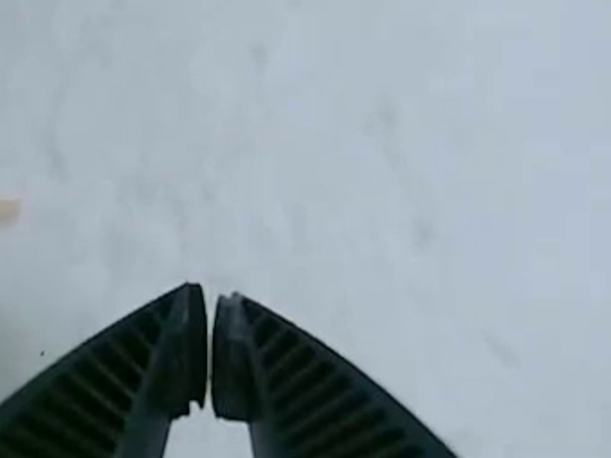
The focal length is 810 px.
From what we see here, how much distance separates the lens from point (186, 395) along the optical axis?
12.5cm

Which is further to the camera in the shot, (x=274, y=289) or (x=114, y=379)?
(x=274, y=289)

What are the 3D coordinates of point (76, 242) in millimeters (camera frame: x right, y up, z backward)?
(-58, -3, -204)

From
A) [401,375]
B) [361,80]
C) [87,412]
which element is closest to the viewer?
[87,412]

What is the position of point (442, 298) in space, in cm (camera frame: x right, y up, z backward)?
(3.5, -1.8, -21.2)

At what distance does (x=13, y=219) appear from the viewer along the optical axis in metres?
0.205

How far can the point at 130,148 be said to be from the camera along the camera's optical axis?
0.710ft

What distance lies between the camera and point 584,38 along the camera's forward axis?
250mm

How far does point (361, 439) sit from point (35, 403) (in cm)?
4.2

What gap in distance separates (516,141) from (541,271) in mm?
39

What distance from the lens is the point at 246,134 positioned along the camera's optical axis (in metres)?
0.223

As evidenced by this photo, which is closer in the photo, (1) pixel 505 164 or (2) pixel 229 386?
(2) pixel 229 386

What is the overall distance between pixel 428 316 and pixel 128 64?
0.108 meters

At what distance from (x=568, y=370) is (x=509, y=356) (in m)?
0.015

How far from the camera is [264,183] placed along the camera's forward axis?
21.8 cm

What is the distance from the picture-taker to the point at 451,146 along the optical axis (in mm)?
230

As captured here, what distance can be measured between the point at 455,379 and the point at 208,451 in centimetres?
6.3

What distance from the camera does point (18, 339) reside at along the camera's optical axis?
193 millimetres

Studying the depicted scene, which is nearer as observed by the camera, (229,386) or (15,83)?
(229,386)

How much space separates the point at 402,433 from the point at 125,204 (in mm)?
128

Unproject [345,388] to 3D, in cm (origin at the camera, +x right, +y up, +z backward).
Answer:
(0.5, -2.2, -11.1)

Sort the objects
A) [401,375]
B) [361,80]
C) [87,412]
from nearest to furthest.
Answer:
1. [87,412]
2. [401,375]
3. [361,80]

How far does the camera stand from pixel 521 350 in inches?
8.25
